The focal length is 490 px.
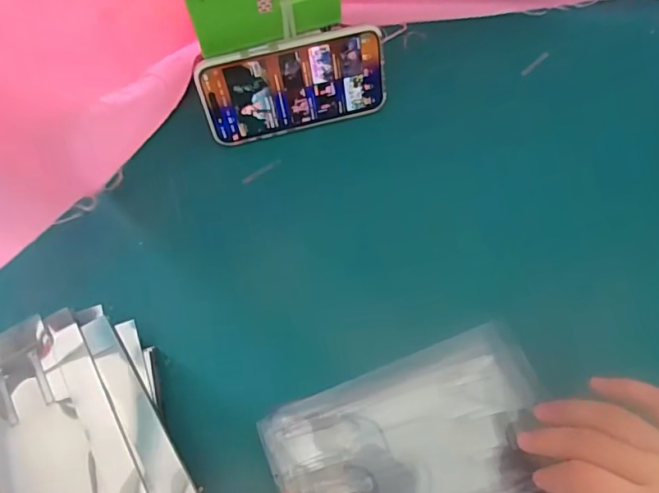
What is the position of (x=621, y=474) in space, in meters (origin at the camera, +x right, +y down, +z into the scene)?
(0.149, 0.116, 0.255)

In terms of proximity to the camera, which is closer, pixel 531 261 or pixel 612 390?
pixel 612 390

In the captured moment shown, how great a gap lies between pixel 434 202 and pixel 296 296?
7.19 inches

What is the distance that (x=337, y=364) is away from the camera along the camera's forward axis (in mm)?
519

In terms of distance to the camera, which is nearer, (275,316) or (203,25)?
(203,25)

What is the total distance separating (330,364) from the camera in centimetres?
51.8

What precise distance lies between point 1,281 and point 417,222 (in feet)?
1.28

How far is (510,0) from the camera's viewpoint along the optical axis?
1.622 feet

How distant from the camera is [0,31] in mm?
371

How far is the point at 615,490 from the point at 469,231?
0.30 meters

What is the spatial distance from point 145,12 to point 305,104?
184mm

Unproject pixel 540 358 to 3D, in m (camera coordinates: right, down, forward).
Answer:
(0.205, 0.109, 0.482)

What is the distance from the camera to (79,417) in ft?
1.06

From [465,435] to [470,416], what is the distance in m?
0.01

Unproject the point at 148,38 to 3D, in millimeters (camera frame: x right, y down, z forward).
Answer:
(-178, -205, 475)

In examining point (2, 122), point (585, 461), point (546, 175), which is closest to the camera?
point (585, 461)

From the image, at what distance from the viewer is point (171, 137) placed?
46.8cm

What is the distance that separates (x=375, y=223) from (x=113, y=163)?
10.84 inches

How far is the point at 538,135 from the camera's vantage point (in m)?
0.48

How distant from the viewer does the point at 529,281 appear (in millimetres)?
491

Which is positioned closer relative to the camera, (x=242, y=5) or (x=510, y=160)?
(x=242, y=5)

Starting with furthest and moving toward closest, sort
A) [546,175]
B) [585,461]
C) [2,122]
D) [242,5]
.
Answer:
[546,175] → [242,5] → [2,122] → [585,461]

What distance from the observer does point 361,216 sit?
21.82 inches
